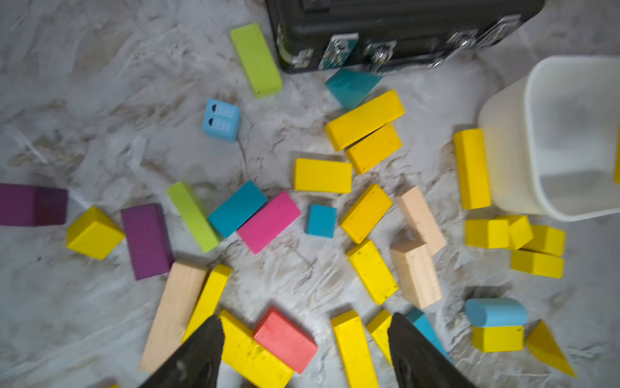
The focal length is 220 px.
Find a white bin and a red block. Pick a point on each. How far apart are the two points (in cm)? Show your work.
White bin: pixel (550, 122), depth ≈ 31.4 cm
Red block: pixel (278, 334), depth ≈ 21.0 cm
Gap in the image plane ≈ 44.3 cm
Depth gap = 31.4 − 21.0 = 10.4 cm
Distance = √(gap in the image plane² + depth gap²) = √(44.3² + 10.4²) = 45.5 cm
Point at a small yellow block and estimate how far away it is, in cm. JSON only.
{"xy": [93, 235], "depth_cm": 18.2}
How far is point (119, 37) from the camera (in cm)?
20.4
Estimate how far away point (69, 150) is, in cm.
19.2
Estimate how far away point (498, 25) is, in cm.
23.5
